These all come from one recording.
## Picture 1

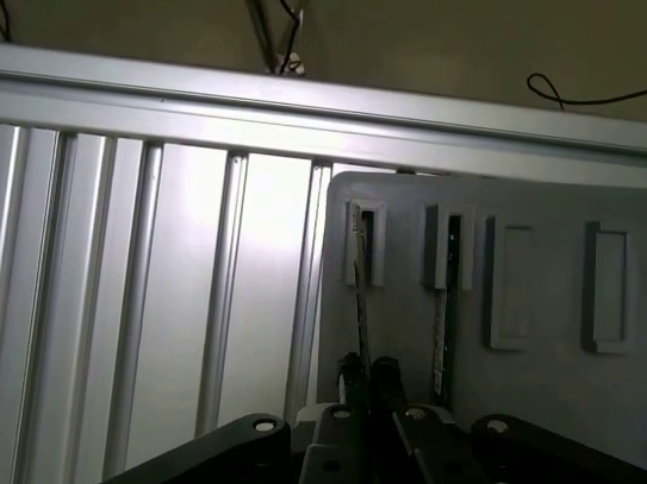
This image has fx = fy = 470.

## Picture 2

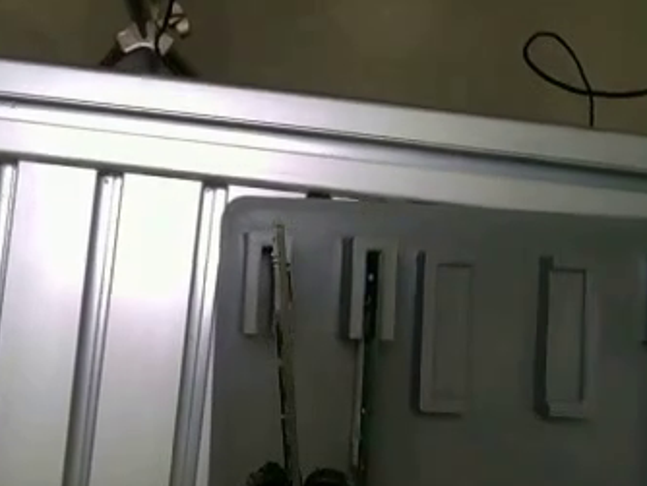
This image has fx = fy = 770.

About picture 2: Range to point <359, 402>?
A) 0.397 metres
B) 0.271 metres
B)
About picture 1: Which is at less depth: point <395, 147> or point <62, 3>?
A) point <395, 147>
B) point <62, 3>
A)
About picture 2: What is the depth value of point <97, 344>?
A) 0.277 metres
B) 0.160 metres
A)
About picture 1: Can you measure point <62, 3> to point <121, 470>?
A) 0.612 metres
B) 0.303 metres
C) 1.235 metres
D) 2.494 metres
C)
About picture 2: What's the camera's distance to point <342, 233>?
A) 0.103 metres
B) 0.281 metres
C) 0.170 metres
B)
